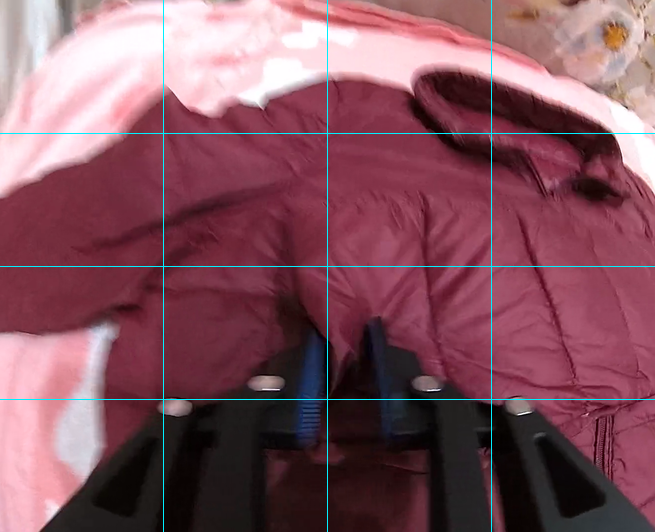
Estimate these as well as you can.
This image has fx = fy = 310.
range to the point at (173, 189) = 16.2 cm
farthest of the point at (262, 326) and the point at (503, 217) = the point at (503, 217)
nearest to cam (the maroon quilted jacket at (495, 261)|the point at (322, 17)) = the maroon quilted jacket at (495, 261)
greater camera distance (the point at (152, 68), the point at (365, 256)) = the point at (152, 68)
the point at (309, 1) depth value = 32.2 cm
